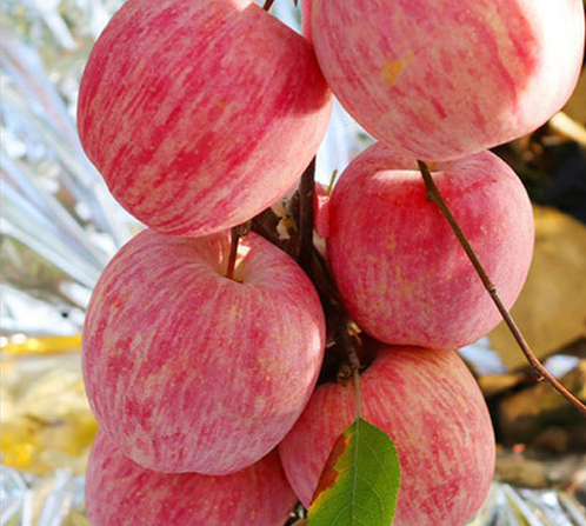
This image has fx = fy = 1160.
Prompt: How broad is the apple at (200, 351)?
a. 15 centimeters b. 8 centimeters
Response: b

